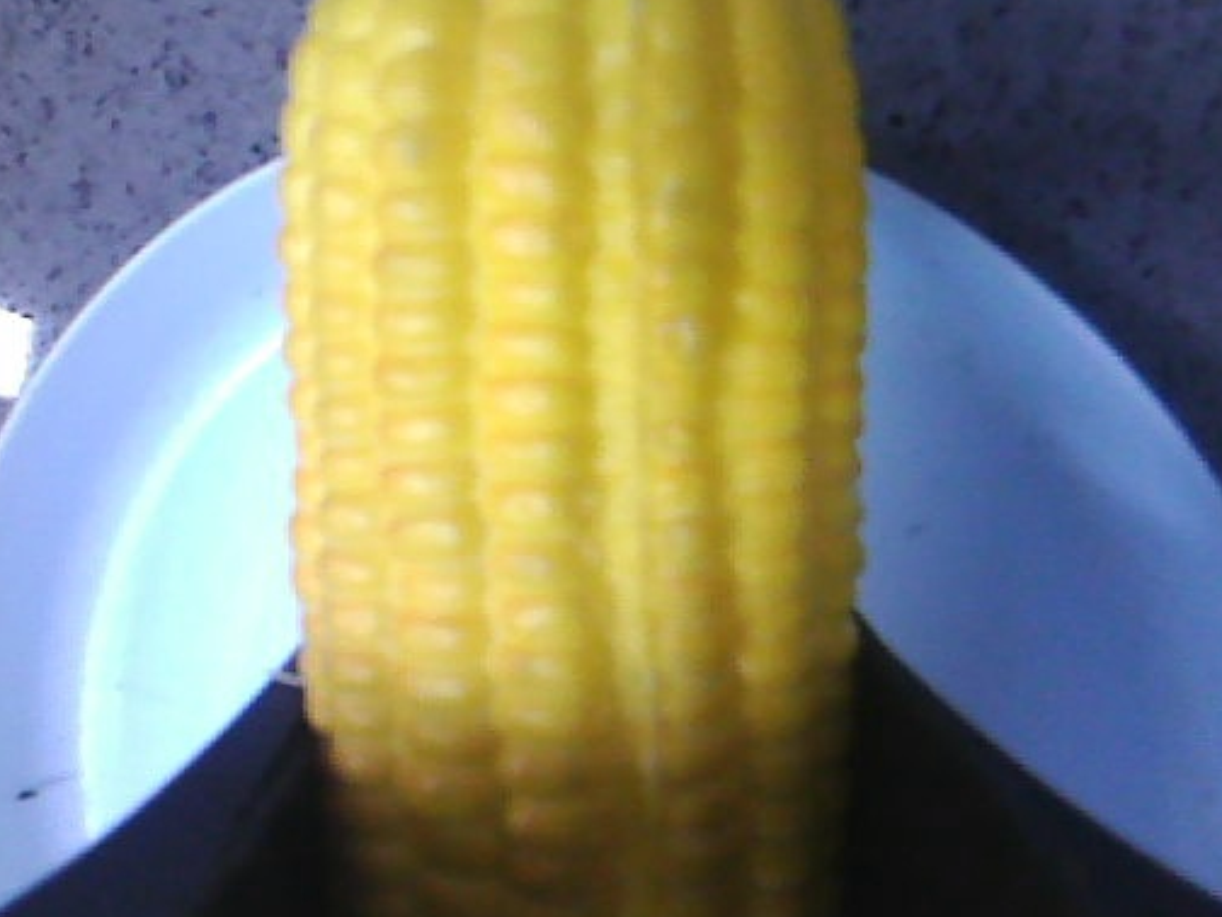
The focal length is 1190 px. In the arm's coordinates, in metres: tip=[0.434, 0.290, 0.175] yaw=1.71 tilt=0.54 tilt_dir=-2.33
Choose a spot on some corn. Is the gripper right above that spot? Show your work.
Corn: pixel (575, 178)
Spot straight below the gripper: (595, 719)
Offset right in the picture ≈ 0.009 m
Offset up in the picture ≈ 0.047 m
Picture right, in the arm's axes = (cos(yaw), sin(yaw)) = (cos(1.71), sin(1.71)) = (-0.139, 0.990)
Picture up, in the arm's axes = (-sin(yaw), cos(yaw)) = (-0.990, -0.139)
Move = offset right × picture right + offset up × picture up = 0.009 × (-0.139, 0.990) + 0.047 × (-0.990, -0.139) = (-0.048, 0.002) m
New position = tip + move = (0.434, 0.290) + (-0.048, 0.002) = (0.386, 0.292) m
Length of the move = √((-0.048)² + 0.002²) = 0.048 m
Lined up (within 0.02 m)? 0.048 ≥ 0.02, so no
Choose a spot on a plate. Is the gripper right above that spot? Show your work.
Plate: pixel (1065, 571)
Spot straight below the gripper: (595, 719)
Offset right in the picture ≈ 0.043 m
Offset up in the picture ≈ 0.011 m
Picture right, in the arm's axes = (cos(yaw), sin(yaw)) = (cos(1.71), sin(1.71)) = (-0.139, 0.990)
Picture up, in the arm's axes = (-sin(yaw), cos(yaw)) = (-0.990, -0.139)
Move = offset right × picture right + offset up × picture up = 0.043 × (-0.139, 0.990) + 0.011 × (-0.990, -0.139) = (-0.017, 0.041) m
New position = tip + move = (0.434, 0.290) + (-0.017, 0.041) = (0.417, 0.331) m
Length of the move = √((-0.017)² + 0.041²) = 0.044 m
Lined up (within 0.02 m)? 0.044 ≥ 0.02, so no
